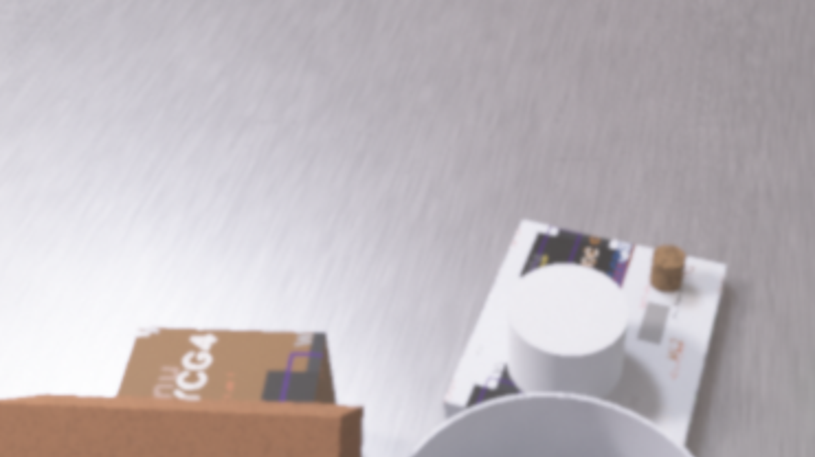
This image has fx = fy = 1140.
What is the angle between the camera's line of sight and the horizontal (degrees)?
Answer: 44
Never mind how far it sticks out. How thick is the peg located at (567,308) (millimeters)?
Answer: 45
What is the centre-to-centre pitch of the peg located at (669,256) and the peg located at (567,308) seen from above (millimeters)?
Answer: 61
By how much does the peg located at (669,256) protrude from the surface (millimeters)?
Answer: 15
